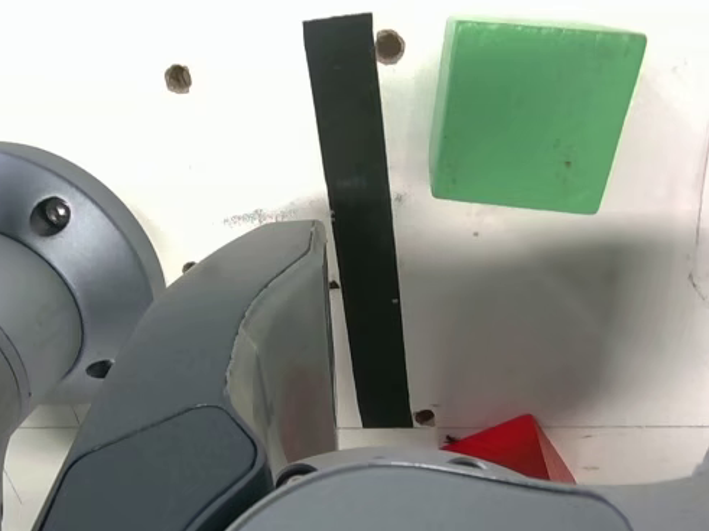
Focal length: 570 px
which way must the green cube at (532, 103) travel sideways to end up centred in the photo?
Left

Which side of the image would the green cube at (532, 103) move toward on its way to the straight black strip at (340, 42), the left or the right?
Left

Compared with 3 cm, is the green cube at (532, 103) narrower? (Y/N)
N

